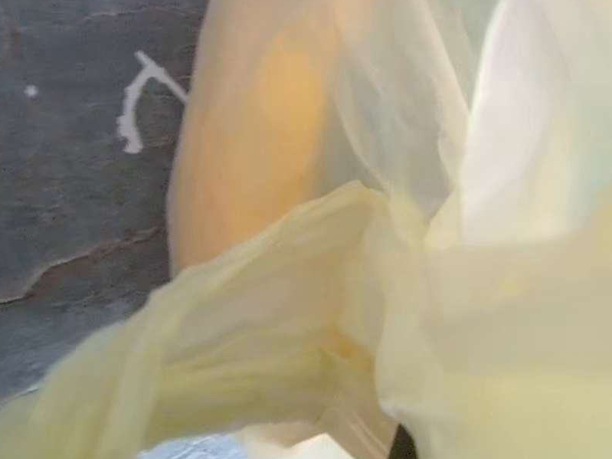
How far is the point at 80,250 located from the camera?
0.148 m

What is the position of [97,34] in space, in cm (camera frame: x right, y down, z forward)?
(-5.2, -4.8, 14.5)

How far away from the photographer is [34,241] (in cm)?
14.4

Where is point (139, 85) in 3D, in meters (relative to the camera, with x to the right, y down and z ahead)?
(-0.043, -0.037, 0.149)

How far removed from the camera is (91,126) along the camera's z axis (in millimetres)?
146

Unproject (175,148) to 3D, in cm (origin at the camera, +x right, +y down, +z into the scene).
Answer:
(-3.4, -2.2, 15.4)

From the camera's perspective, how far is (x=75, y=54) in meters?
0.143

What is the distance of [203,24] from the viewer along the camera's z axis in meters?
0.154

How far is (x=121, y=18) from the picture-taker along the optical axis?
5.76 inches

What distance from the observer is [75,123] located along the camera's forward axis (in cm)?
14.5

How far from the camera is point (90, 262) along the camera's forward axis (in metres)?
0.149

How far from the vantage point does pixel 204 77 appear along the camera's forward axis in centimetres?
15.0
